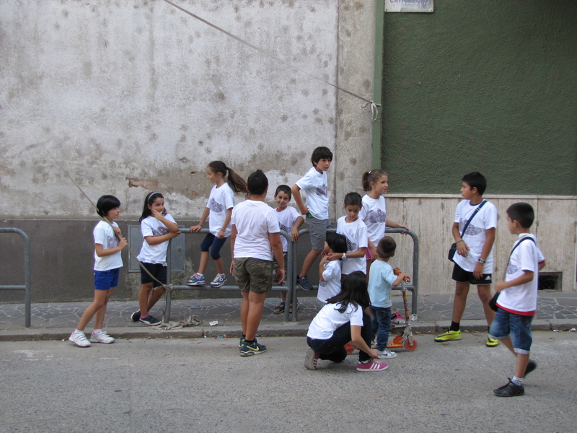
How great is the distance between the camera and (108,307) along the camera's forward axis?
6.65 meters

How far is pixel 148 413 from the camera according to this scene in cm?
364

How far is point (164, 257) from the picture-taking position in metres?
5.70

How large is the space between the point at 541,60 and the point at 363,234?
4.44 meters

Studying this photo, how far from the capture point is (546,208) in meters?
7.47

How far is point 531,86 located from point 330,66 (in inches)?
115

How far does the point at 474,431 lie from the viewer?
338 cm

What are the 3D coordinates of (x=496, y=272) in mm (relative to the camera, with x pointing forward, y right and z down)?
(7422, 2981, 801)

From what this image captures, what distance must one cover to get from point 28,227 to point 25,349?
2.20 meters

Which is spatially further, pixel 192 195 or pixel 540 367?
pixel 192 195

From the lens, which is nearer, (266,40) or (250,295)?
(250,295)

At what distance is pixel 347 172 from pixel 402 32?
6.94 feet

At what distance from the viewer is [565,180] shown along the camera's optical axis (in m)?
7.57

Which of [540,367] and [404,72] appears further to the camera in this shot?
[404,72]

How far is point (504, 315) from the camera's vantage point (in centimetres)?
399

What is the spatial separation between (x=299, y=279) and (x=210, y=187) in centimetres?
203

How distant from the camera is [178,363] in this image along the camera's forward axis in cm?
472

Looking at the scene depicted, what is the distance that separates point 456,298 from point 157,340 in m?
3.15

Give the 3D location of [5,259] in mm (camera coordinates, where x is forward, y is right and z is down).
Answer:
(6766, -3697, 560)

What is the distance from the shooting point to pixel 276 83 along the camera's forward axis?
7.11 m

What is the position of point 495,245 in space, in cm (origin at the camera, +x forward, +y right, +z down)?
(741, 297, 41)
